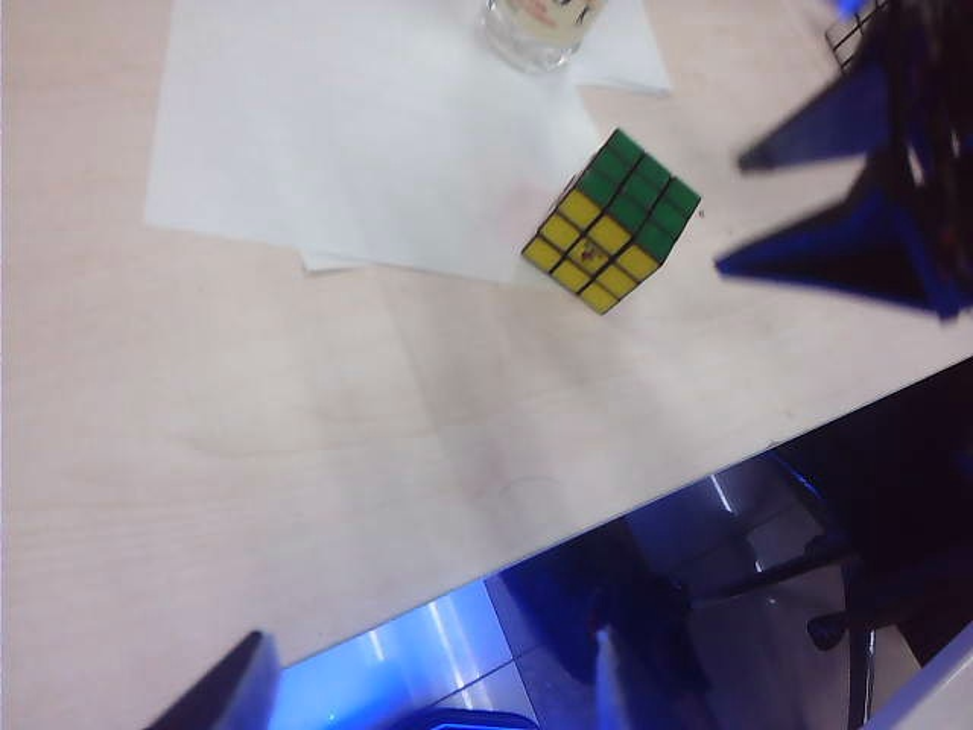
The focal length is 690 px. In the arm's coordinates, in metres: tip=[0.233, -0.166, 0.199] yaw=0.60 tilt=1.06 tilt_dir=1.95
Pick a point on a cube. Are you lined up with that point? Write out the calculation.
Cube: at (613, 227)
Going straight down, the gripper lands at: (271, 704)
Error right in the picture: about 0.114 m
Error up in the picture: about 0.207 m
Picture right, in the arm's axes = (cos(yaw), sin(yaw)) = (cos(0.60), sin(0.60)) = (0.825, 0.565)
Picture up, in the arm's axes = (-sin(yaw), cos(yaw)) = (-0.565, 0.825)
Move = error right * picture right + error up * picture up = 0.114 * (0.825, 0.565) + 0.207 * (-0.565, 0.825) = (-0.023, 0.235) m
New position = tip + move = (0.233, -0.166) + (-0.023, 0.235) = (0.210, 0.069) m
Length of the move = sqrt((-0.023)^2 + 0.235^2) = 0.236 m
Lined up (within 0.02 m)? 0.236 >= 0.02, so no
